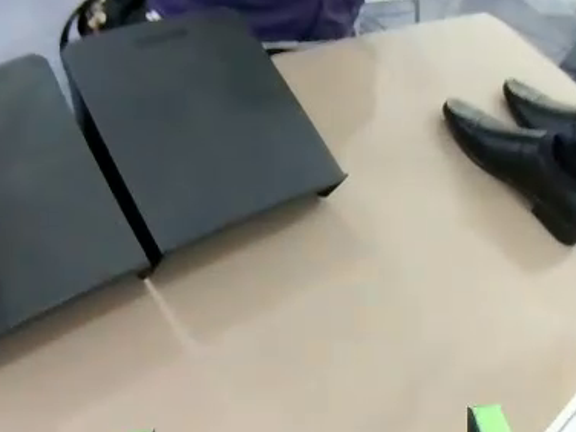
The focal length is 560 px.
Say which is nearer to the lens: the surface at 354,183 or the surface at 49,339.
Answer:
The surface at 49,339.
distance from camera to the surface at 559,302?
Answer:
61.8 centimeters.
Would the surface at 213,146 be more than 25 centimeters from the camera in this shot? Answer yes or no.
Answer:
Yes.
